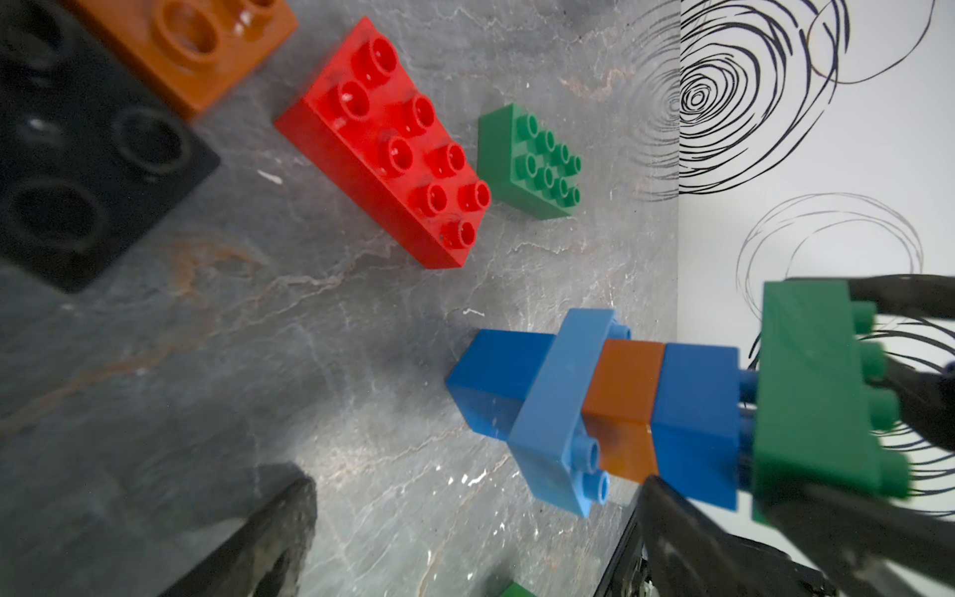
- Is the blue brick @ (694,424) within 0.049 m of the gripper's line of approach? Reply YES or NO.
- NO
